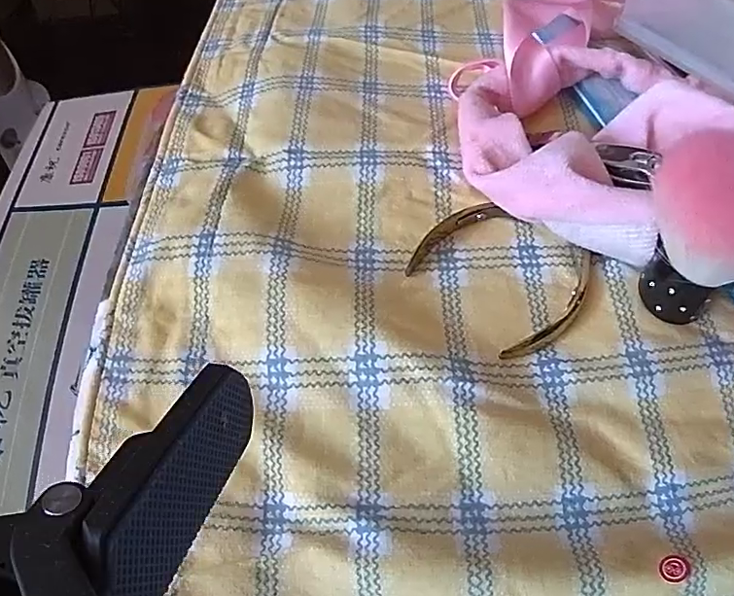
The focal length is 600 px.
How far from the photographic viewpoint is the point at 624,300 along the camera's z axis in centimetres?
19.3

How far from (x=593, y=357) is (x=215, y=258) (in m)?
0.14

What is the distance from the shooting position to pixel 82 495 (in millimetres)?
79

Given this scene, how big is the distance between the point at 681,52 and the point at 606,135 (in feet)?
0.21

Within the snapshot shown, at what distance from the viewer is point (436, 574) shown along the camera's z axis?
15.2 centimetres

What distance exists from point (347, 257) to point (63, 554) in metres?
0.16

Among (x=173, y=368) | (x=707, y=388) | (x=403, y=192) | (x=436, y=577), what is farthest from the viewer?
(x=403, y=192)

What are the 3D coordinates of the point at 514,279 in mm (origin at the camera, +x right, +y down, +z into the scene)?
(51, -6, 204)

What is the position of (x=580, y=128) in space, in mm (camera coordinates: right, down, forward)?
(91, -72, 238)

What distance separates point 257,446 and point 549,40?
0.626ft

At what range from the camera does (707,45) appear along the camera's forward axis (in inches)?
8.24

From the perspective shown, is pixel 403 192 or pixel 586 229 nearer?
pixel 586 229

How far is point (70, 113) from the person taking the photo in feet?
1.59

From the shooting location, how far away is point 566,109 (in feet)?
0.80

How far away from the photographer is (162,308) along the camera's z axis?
0.683 ft

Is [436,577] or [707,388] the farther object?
[707,388]

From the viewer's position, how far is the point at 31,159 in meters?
0.46

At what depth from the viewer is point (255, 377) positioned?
194 mm

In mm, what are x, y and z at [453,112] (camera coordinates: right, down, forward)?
(37, -81, 252)

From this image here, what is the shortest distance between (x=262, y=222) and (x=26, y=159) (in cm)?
37.0

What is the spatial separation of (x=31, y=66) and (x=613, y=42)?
1.15 metres

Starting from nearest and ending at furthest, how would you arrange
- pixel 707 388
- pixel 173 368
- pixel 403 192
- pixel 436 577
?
pixel 436 577
pixel 707 388
pixel 173 368
pixel 403 192

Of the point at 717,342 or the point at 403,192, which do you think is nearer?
the point at 717,342
